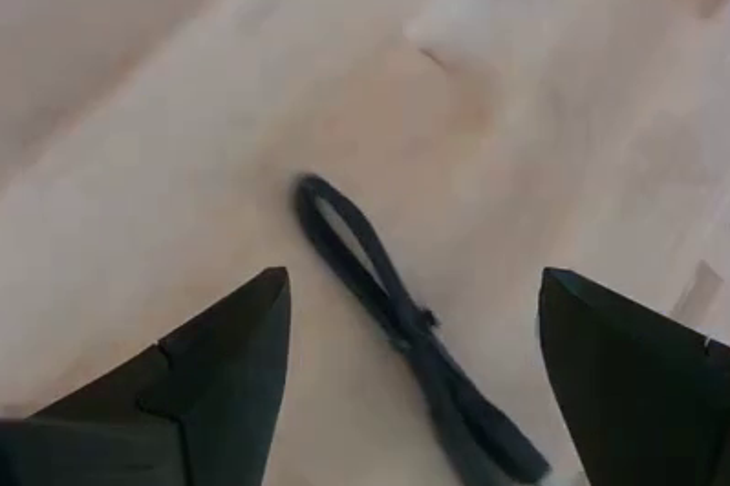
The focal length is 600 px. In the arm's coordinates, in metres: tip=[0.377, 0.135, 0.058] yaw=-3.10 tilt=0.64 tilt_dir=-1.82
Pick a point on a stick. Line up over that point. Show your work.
Stick: pixel (419, 346)
Going straight down, the gripper lands at: (358, 320)
Gap right in the picture ≈ 0.016 m
Gap up in the picture ≈ -0.007 m
Picture right, in the arm's axes = (cos(yaw), sin(yaw)) = (cos(-3.10), sin(-3.10)) = (-0.999, -0.042)
Picture up, in the arm's axes = (-sin(yaw), cos(yaw)) = (0.042, -0.999)
Move = gap right × picture right + gap up × picture up = 0.016 × (-0.999, -0.042) + (-0.007) × (0.042, -0.999) = (-0.016, 0.006) m
Goal = tip + move = (0.377, 0.135) + (-0.016, 0.006) = (0.361, 0.141) m
Distance to move = √((-0.016)² + 0.006²) = 0.017 m
Lined up to begin with (within 0.02 m)? 0.017 < 0.02, so yes
